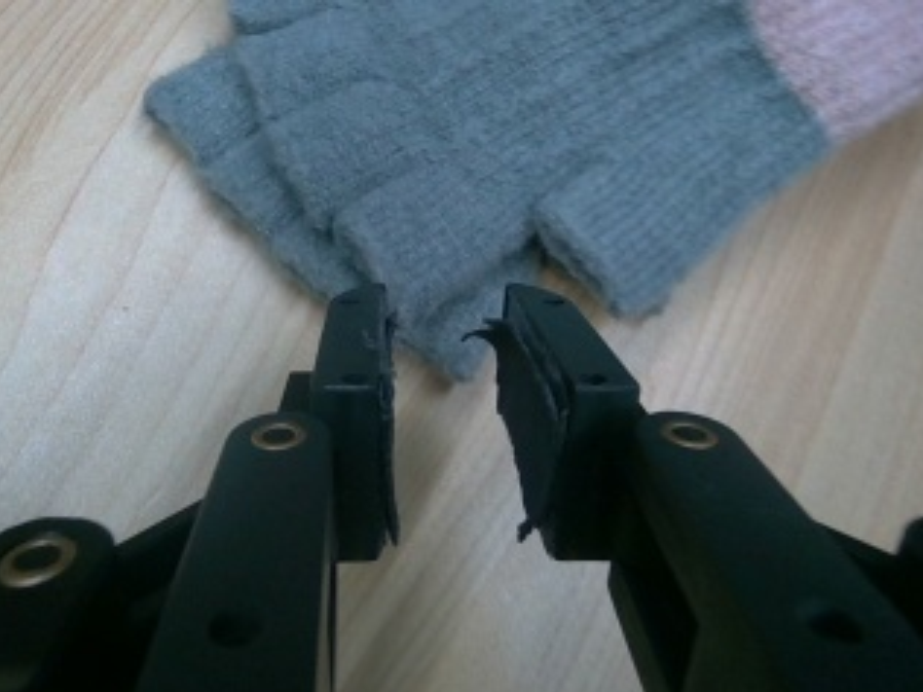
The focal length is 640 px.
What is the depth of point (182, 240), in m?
0.134
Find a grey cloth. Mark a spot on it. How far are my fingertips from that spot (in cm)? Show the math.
Where the fingertips would meet: at (431, 323), depth ≈ 10.8 cm
Grey cloth: at (419, 135), depth ≈ 13.0 cm
Ahead = object depth - fingertip depth = 13.0 - 10.8 = 2.2 cm
Right of the fingertips ≈ -0.1 cm
Down from the fingertips ≈ -4.0 cm
Total distance = √(ahead² + right² + down²) = √(2.2² + (-0.1)² + (-4.0)²) = 4.6 cm
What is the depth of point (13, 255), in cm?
12.9
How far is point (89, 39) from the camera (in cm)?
14.6
